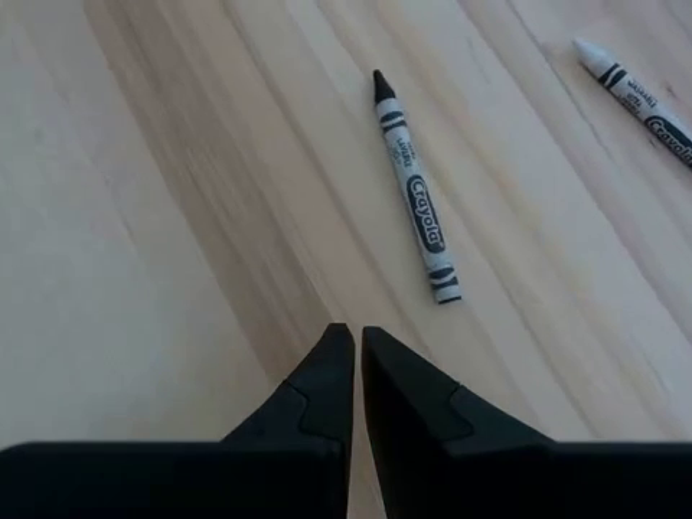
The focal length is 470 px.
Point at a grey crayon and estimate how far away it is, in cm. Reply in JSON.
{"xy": [408, 172], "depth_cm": 17.0}
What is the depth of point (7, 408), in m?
0.136
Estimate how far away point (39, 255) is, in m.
0.148
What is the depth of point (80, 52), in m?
0.168
